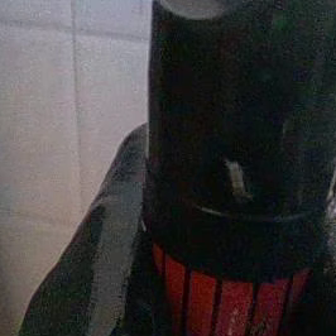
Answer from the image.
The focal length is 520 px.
Tell me how far it is between pixel (89, 260) and pixel (91, 159). Answer in a sentence. Answer: The actual distance between pixel (89, 260) and pixel (91, 159) is close to 18.8 inches.
Length of the straight line joining pixel (10, 178) and pixel (118, 159)? Answer in a sentence. Answer: distance from pixel (10, 178) to pixel (118, 159) is roughly 20.5 inches
What's the distance to pixel (40, 240) from the camera position? Answer in a sentence. Answer: Looking through the camera, pixel (40, 240) is about 24.5 inches away.
Estimate depth: pixel (118, 159). Answer in a sentence. Answer: In this image, the depth of pixel (118, 159) is roughly 3.3 inches.
